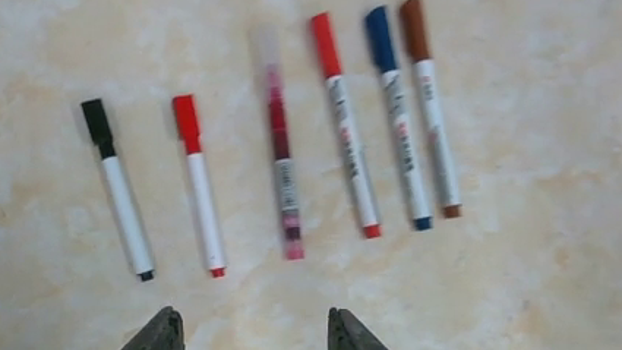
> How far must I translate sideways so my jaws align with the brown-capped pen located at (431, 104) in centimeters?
10.6 right
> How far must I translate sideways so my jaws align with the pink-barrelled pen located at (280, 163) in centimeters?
1.2 right
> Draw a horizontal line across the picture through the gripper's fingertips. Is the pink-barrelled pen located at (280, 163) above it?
yes
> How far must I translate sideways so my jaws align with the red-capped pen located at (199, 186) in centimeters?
3.4 left
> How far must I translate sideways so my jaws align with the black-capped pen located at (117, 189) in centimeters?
7.9 left
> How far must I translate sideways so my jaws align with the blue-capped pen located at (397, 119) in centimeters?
8.4 right
